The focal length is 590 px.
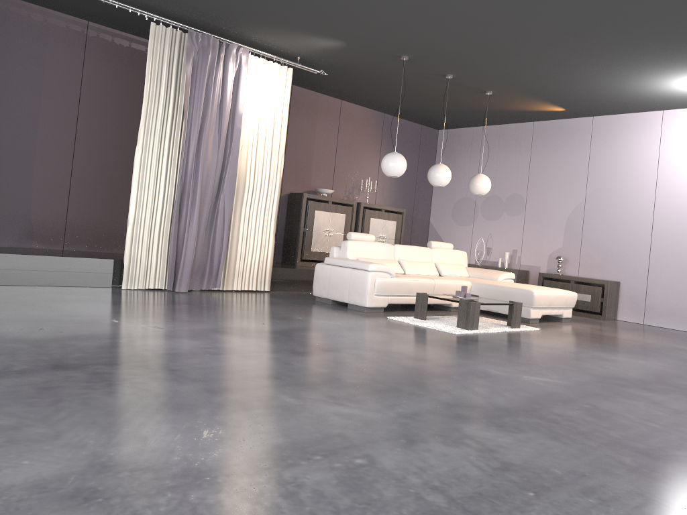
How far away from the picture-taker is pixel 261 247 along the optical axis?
7.39 metres

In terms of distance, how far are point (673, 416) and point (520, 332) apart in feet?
9.31

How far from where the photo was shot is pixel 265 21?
21.0 ft

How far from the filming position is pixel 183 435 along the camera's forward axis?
2141 millimetres

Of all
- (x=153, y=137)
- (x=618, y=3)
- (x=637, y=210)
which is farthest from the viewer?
(x=637, y=210)

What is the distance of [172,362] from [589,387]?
251 centimetres

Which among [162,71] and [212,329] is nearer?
[212,329]

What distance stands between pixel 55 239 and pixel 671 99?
7853mm

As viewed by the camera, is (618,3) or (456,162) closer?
(618,3)

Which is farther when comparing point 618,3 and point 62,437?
point 618,3

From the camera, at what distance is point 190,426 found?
7.37 ft

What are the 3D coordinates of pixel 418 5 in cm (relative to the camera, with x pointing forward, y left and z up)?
(553, -70, 208)

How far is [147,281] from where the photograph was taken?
21.0ft

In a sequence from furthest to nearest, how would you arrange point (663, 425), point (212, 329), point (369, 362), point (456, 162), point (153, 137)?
point (456, 162) > point (153, 137) > point (212, 329) > point (369, 362) > point (663, 425)

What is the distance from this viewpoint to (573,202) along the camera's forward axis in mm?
9159

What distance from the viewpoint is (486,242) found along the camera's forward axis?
10265mm

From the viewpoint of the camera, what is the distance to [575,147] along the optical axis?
363 inches

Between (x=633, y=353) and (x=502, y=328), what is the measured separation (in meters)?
1.23

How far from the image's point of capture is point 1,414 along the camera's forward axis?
2164mm

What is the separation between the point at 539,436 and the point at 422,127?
29.1 feet

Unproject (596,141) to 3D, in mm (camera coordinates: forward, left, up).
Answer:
(8975, -3825, 1315)

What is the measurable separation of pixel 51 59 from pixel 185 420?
229 inches

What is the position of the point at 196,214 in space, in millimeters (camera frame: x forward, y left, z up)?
(6528, 1618, 145)
